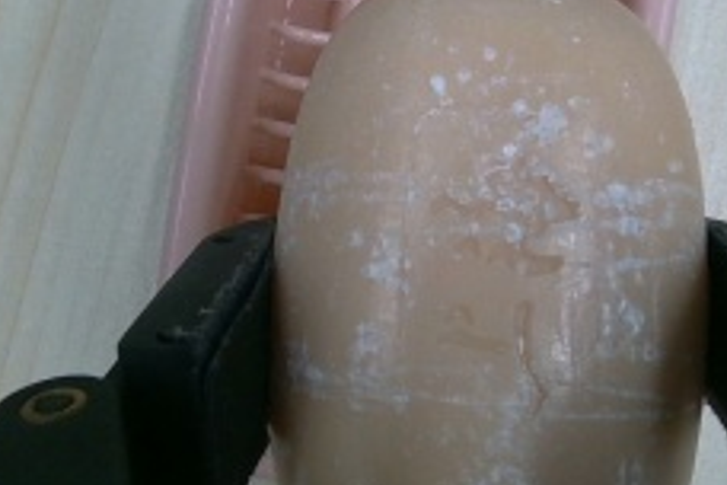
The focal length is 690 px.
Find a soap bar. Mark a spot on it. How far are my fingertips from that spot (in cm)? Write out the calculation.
Where the fingertips would meet: pixel (483, 269), depth ~ 11.4 cm
Soap bar: pixel (492, 244), depth ~ 7.5 cm
Ahead = object depth - fingertip depth = 7.5 - 11.4 = -3.9 cm
Right of the fingertips ~ -0.2 cm
Down from the fingertips ~ -0.5 cm
Total distance = sqrt(ahead**2 + right**2 + down**2) = sqrt((-3.9)**2 + (-0.2)**2 + (-0.5)**2) = 3.9 cm
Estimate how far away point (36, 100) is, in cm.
15.9
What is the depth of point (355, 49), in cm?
8.4
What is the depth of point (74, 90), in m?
0.159
